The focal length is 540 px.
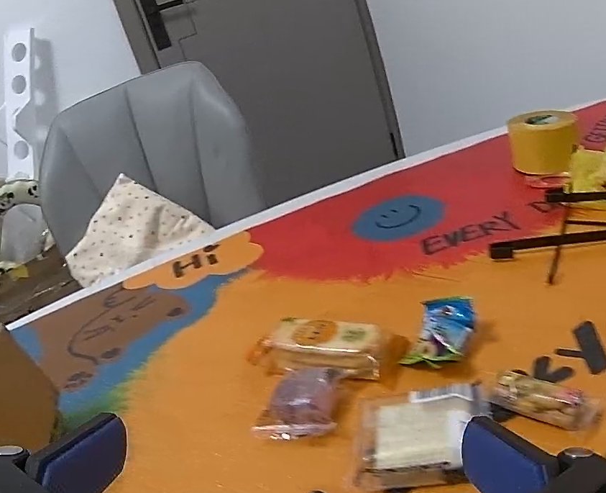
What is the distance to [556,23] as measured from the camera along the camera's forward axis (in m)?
0.946

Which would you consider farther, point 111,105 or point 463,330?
point 111,105

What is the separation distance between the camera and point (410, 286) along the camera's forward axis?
42.5 cm

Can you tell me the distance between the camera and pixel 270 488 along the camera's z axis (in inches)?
11.37

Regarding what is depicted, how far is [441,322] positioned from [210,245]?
0.337m

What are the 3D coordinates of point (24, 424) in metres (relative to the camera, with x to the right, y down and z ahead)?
(-0.185, 0.116, 0.309)

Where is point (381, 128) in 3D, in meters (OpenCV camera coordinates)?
(0.315, -0.477, 2.125)

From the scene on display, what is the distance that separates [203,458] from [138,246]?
78.0 centimetres

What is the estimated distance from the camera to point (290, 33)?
1891 mm

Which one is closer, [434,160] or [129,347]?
[129,347]

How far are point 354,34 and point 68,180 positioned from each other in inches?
51.50

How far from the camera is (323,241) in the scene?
0.531 metres

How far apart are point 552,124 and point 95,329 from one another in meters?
0.513

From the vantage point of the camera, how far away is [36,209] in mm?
1596

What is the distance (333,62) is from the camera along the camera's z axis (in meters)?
1.971

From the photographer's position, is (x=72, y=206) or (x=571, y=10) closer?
(x=571, y=10)

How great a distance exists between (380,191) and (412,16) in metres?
1.221

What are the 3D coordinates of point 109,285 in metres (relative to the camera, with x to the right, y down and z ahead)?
(-0.222, 0.042, 0.592)

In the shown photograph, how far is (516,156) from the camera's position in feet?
1.768

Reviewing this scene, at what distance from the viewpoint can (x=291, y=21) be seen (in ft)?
6.147

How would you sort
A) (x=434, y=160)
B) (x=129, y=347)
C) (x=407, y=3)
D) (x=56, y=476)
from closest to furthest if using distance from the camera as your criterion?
(x=56, y=476)
(x=129, y=347)
(x=434, y=160)
(x=407, y=3)

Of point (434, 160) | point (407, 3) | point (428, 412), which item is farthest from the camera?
point (407, 3)

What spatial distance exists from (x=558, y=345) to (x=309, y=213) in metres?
0.340
